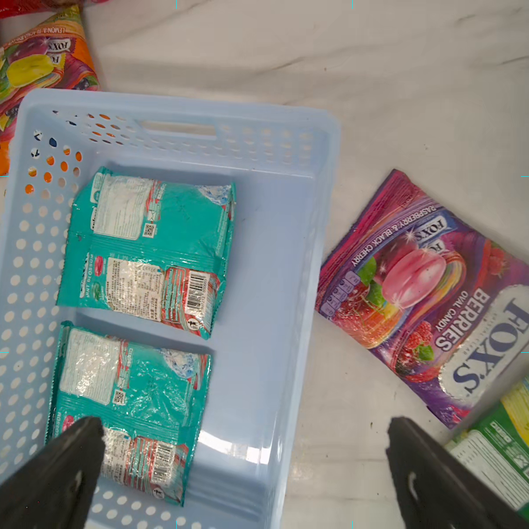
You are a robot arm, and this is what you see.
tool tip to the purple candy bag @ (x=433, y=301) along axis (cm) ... 13.4
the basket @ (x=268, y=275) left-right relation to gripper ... right
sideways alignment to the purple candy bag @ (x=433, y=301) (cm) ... right 14.6
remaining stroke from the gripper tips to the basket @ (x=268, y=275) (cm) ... 18.4
